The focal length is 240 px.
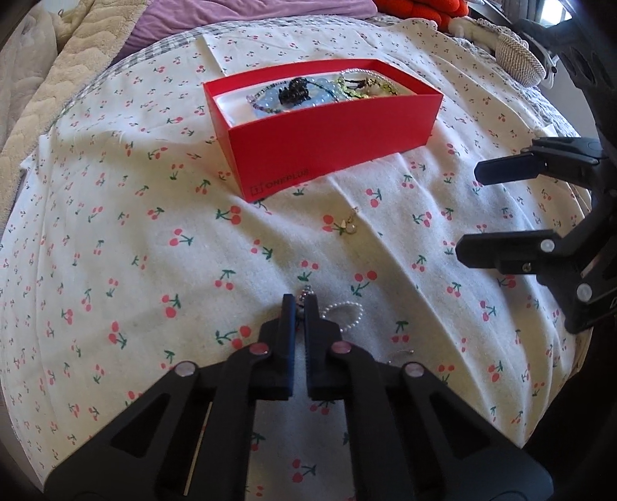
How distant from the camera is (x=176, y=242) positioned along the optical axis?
0.134m

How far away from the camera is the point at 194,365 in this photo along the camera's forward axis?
68 mm

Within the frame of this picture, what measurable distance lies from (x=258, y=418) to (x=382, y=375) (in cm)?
6.7

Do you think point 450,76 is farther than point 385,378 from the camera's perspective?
Yes

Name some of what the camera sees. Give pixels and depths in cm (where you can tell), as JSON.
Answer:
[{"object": "small pearl ring", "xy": [347, 314]}, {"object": "knitted pouch", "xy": [517, 58]}, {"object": "gold earring", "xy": [349, 226], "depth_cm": 14.6}, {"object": "red box", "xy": [331, 150], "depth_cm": 14.8}]

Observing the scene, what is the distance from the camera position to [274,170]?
0.461 feet

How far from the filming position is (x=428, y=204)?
0.512ft

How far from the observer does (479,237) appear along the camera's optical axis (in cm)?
8.3

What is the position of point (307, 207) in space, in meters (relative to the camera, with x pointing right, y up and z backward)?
(0.006, 0.022, -0.152)

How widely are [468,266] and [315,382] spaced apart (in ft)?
0.292

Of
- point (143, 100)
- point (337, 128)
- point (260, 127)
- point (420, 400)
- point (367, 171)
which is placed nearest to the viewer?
point (420, 400)

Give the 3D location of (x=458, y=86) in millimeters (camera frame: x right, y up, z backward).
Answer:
(280, 273, -276)

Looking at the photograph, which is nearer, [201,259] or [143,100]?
[201,259]

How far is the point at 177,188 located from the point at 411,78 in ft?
0.730

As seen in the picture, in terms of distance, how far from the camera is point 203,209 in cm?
14.5

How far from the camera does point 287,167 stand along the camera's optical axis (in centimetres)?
14.3

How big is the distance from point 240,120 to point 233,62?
216 mm

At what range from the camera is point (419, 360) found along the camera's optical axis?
4.22 inches
